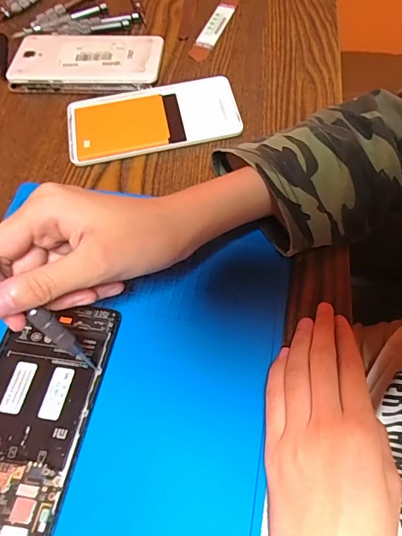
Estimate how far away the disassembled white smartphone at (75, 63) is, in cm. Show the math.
Edge pixels: (10, 62), (161, 64)
True size across the line of sight ≈ 15.0 cm
Size in the image = √((161 − 10)² + (64 − 62)²) = 151 px
Focal length ≈ 410 px
Distance = focal length × true size ÷ size in the image = 410 × 15.0 ÷ 151 = 40.7 cm
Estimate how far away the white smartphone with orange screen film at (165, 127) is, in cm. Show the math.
Edge pixels: (67, 137), (237, 106)
True size across the line of sight ≈ 15.8 cm
Size in the image = √((237 − 67)² + (137 − 106)²) = 173 px
Distance = focal length × true size ÷ size in the image = 410 × 15.8 ÷ 173 = 37.4 cm
